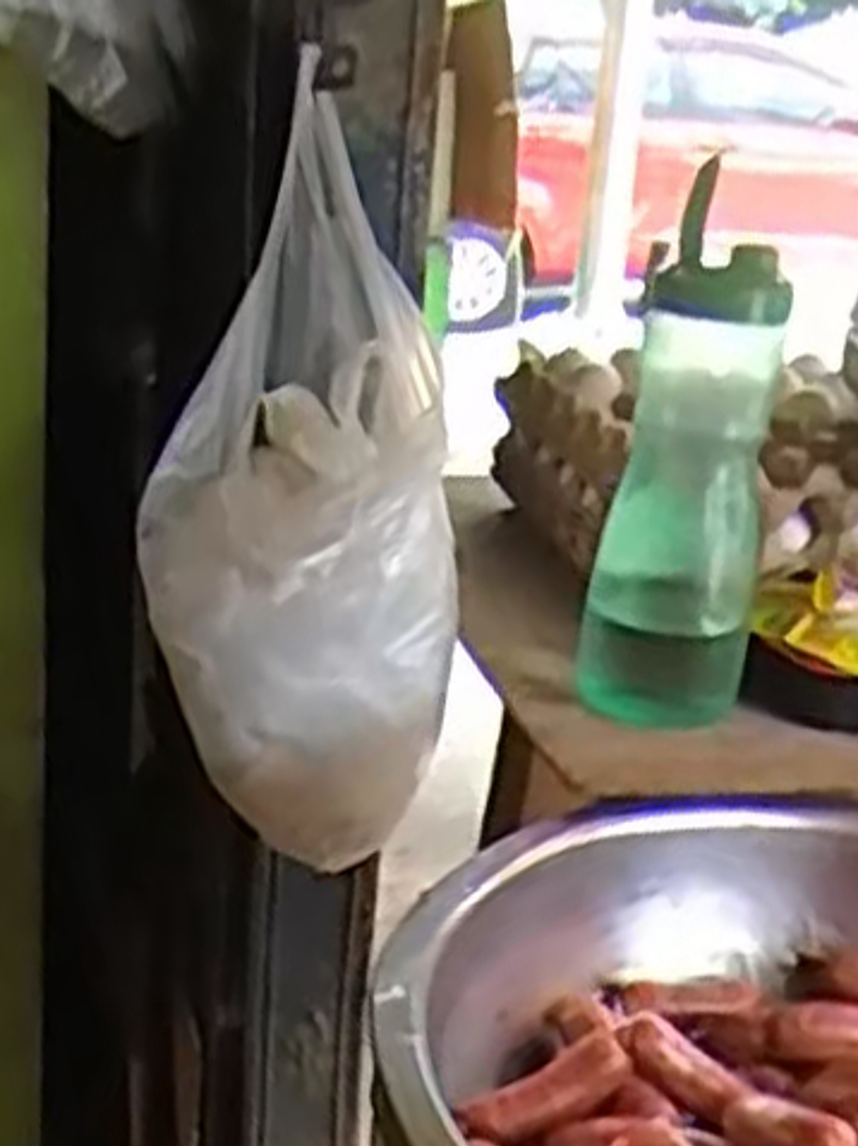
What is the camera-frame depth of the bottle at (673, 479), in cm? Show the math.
Edges: (717, 156), (615, 719)
Physical size parallel to the image plane ≈ 31.2 cm
Size in the image = √((717 - 615)² + (719 - 156)²) = 572 px
Focal length ≈ 1690 px
Distance from the camera = focal length · physical size / size in the image = 1690 · 31.2 / 572 = 92.2 cm
